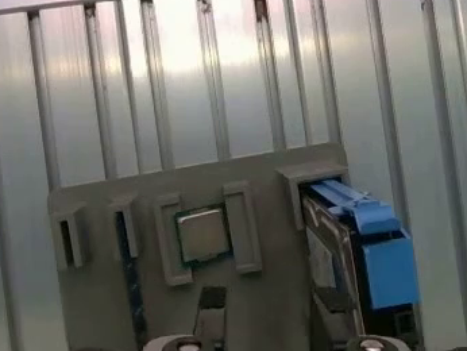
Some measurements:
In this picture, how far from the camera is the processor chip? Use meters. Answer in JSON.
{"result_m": 0.358}
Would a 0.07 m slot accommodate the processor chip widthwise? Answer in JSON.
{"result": true}
